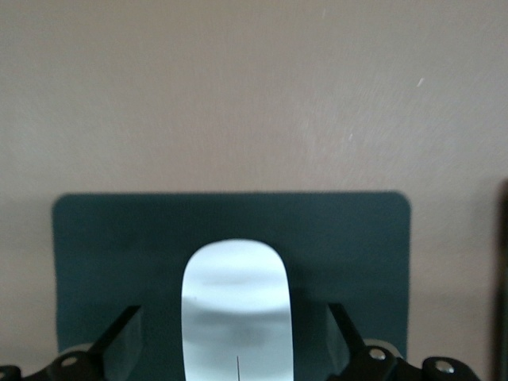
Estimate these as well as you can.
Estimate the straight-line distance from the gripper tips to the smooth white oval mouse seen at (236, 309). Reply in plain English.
The gap between the jaw tips and the smooth white oval mouse seen at (236, 309) is about 0.1 cm.
